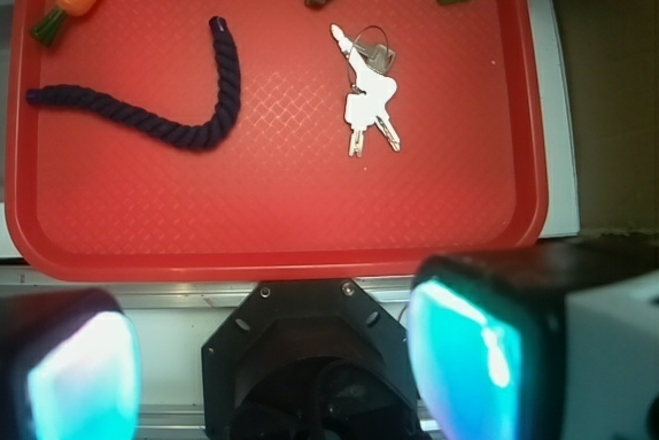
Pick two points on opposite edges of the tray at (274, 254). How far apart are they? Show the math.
True size ≈ 41.9 cm
Opposite edges: (9, 91), (536, 85)
Size in pixels = sqrt((536 - 9)^2 + (91 - 85)^2) = 527 px
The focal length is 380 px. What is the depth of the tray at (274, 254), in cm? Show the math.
Distance from the camera = focal length * true size / size in pixels = 380 * 41.9 / 527 = 30.2 cm
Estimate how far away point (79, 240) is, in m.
0.285
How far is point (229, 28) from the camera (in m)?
0.303
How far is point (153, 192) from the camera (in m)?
0.290
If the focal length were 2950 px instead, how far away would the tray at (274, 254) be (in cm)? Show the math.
Distance from the camera = focal length * true size / size in pixels = 2950 * 41.9 / 527 = 234.5 cm
